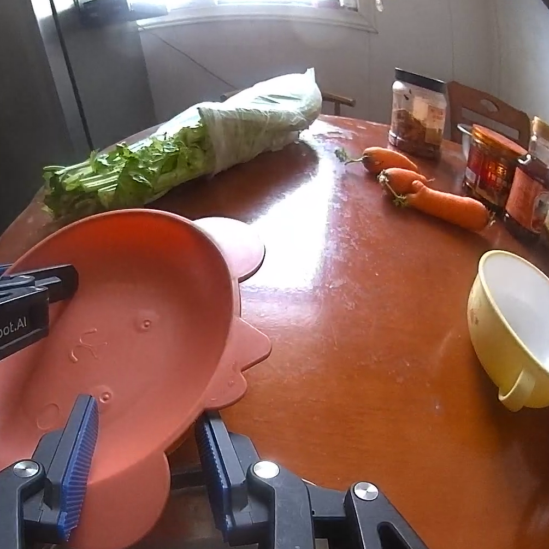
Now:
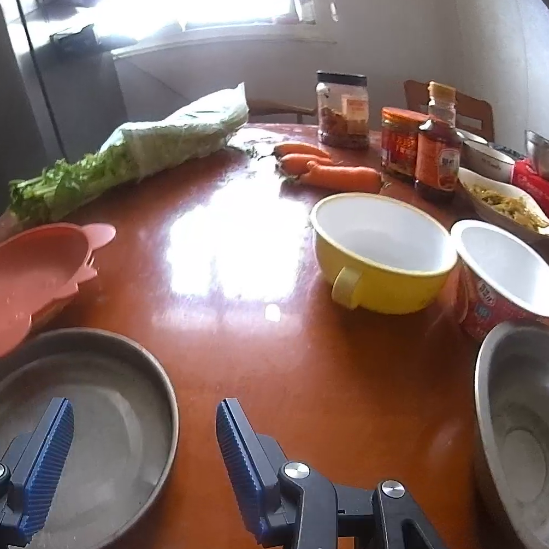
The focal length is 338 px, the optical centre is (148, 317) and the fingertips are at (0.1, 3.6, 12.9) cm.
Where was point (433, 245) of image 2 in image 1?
out of view
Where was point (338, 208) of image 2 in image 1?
[494, 269]
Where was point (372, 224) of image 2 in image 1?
[521, 293]
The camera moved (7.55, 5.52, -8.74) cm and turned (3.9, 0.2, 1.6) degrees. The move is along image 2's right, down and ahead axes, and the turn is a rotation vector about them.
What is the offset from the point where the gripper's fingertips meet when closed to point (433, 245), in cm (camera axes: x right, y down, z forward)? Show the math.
Same point in image 1: out of view, so can't triangulate
Depth by eye ≈ 17.7 cm
Right of the camera ≈ 20.9 cm
Down from the camera ≈ -5.3 cm
From the fingertips = (right, down, depth) - fingertips = (20.9, -5.3, 17.7) - (0.1, 3.6, 12.9) = (20.8, -8.9, 4.8) cm
Would the fingertips close on that exact spot? no
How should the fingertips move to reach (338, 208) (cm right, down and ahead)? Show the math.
Same point in image 1: (494, 269)
Lens distortion: too large to triangulate
Depth by eye ≈ 22.1 cm
Right of the camera ≈ 14.7 cm
Down from the camera ≈ -8.4 cm
From the fingertips = (right, down, depth) - fingertips = (14.7, -8.4, 22.1) - (0.1, 3.6, 12.9) = (14.6, -12.0, 9.2) cm
Would the fingertips close on that exact spot? no
